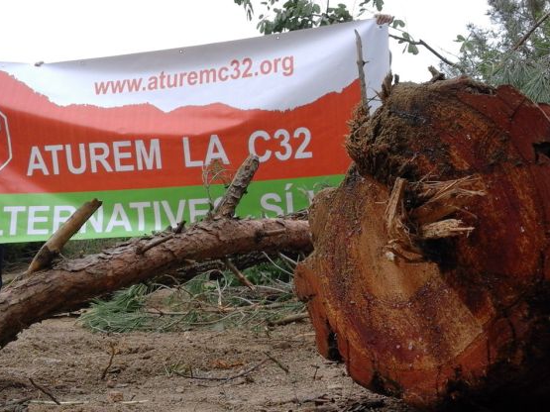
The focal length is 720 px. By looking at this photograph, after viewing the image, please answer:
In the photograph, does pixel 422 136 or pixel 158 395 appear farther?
pixel 158 395

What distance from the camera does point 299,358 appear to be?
9.66 feet

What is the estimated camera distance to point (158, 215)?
5.22 meters

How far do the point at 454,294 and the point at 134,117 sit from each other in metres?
4.17

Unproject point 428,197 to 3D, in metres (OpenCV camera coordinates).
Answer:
(0.31, -0.02, 1.48)

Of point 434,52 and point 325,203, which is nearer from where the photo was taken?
point 325,203

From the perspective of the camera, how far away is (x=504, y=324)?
1493 millimetres

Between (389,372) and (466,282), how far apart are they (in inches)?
13.0

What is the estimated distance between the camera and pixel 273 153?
5.09m

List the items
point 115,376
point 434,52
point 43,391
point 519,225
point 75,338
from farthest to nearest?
point 434,52 → point 75,338 → point 115,376 → point 43,391 → point 519,225

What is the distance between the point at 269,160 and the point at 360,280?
10.8 ft

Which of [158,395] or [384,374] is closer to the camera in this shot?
[384,374]

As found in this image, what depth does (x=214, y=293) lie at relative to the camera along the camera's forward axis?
4.06m

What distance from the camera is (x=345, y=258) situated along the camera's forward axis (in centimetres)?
188

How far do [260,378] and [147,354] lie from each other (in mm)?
735

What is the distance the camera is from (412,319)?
1.68 meters

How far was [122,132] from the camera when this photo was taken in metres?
5.36

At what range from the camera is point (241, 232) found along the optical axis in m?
3.17

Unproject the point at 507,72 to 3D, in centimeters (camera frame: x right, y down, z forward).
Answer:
(128, -73, 402)

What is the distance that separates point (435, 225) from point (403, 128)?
0.31m

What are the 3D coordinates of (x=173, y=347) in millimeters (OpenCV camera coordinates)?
(-456, 637, 3234)

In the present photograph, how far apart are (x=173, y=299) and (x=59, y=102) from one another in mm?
2099

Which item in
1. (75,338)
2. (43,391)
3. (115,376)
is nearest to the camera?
(43,391)
